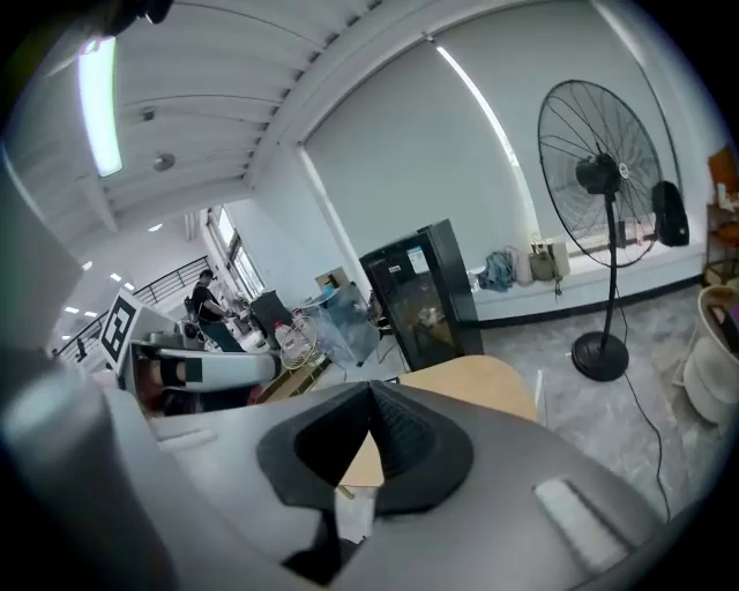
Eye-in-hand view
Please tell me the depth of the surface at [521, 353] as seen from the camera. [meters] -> Approx. 0.99 meters.
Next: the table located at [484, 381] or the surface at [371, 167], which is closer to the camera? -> The table located at [484, 381].
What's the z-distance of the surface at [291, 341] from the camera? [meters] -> Approx. 2.10 meters.
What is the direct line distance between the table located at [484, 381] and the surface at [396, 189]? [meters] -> Approx. 1.57 meters.
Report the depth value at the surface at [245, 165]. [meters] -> Approx. 1.83 meters.
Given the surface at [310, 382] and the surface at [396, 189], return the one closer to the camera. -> The surface at [396, 189].
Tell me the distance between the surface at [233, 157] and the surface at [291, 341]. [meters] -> Approx. 2.50 meters.
